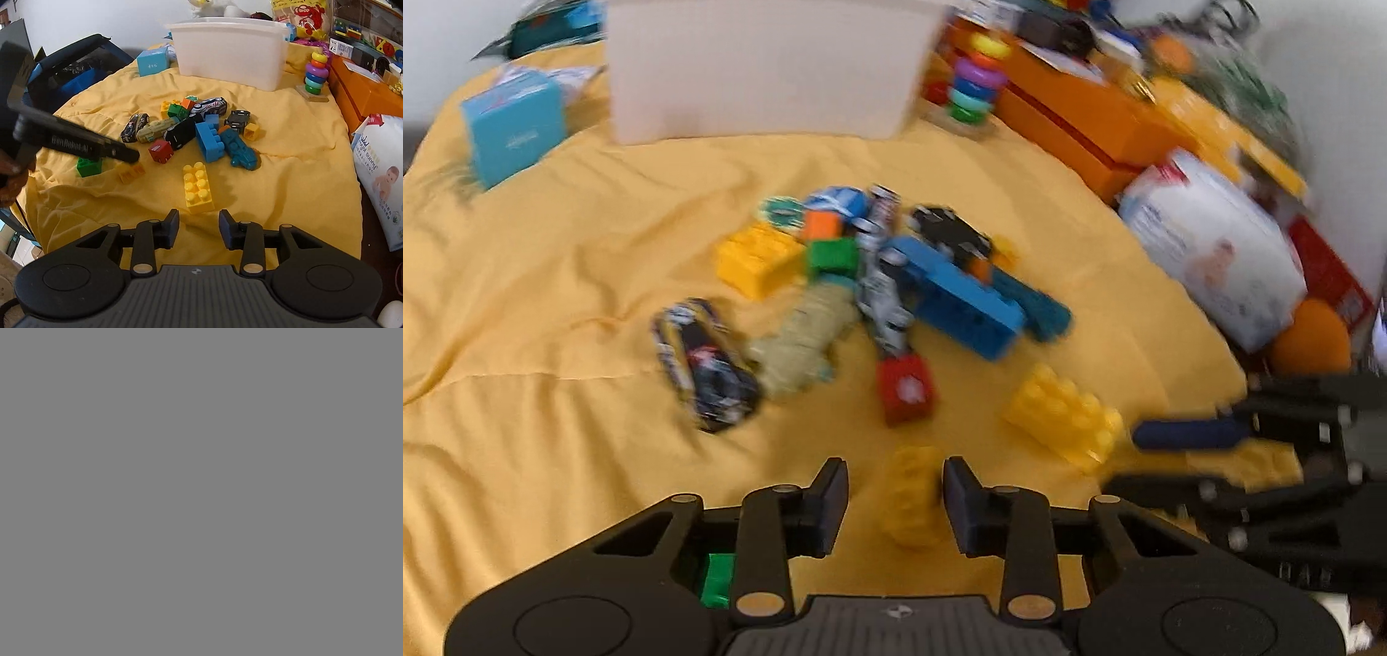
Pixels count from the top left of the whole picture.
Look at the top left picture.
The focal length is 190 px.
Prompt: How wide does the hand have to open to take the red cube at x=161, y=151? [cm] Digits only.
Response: 2.9

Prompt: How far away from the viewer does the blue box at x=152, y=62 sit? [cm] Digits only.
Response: 43.9

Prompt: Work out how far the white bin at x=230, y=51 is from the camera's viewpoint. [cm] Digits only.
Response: 32.2

